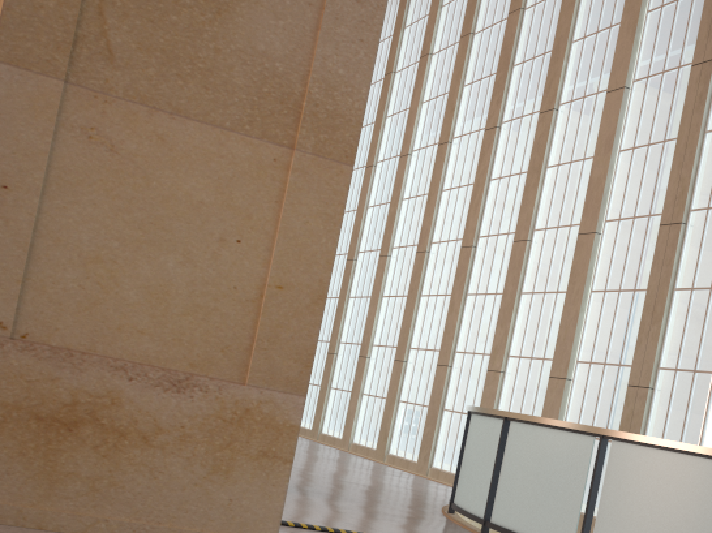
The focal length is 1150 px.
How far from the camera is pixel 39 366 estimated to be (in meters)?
9.36

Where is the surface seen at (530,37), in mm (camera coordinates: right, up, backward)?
(4937, 6441, -33146)

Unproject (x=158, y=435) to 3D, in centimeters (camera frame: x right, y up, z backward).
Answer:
(-164, -141, -965)

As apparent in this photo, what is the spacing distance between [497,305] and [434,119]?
9552 millimetres

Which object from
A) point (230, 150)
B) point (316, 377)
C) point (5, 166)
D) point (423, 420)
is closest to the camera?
point (5, 166)

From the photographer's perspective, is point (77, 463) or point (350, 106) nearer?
point (77, 463)

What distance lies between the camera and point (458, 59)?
37.4 m

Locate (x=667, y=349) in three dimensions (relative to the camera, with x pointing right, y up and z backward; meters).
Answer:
(6.41, -1.70, -23.34)

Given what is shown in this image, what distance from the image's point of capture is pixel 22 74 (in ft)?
30.9

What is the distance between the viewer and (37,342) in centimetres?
938

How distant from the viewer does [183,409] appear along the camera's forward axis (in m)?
9.73

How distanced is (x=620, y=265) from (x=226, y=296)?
17380 mm

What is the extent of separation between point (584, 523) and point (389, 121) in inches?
1190

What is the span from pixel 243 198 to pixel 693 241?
1557 centimetres

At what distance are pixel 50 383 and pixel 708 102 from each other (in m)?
18.1

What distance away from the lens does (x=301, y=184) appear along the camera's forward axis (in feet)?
33.3

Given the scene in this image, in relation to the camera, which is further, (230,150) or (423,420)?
(423,420)

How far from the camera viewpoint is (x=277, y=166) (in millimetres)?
10123

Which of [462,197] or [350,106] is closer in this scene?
[350,106]

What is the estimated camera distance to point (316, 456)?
26791 millimetres

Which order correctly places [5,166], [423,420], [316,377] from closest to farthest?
[5,166], [423,420], [316,377]

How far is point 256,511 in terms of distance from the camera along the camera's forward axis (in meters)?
9.90

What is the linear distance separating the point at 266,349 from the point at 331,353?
32285 millimetres
